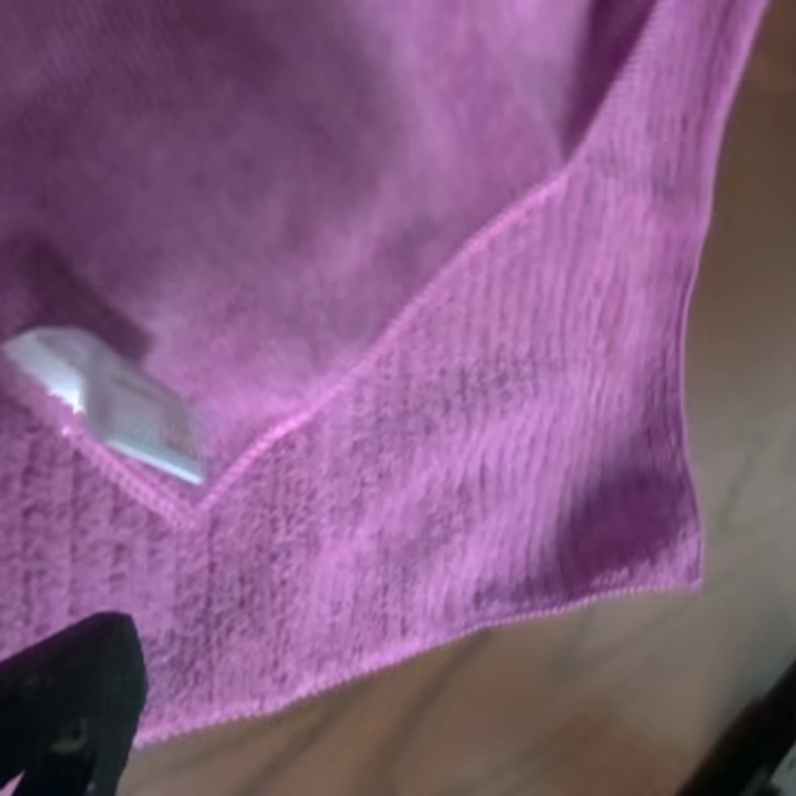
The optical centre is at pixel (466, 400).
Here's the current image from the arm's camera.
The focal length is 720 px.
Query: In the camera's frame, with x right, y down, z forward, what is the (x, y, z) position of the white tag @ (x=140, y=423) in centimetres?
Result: [-6.2, 0.4, 13.6]
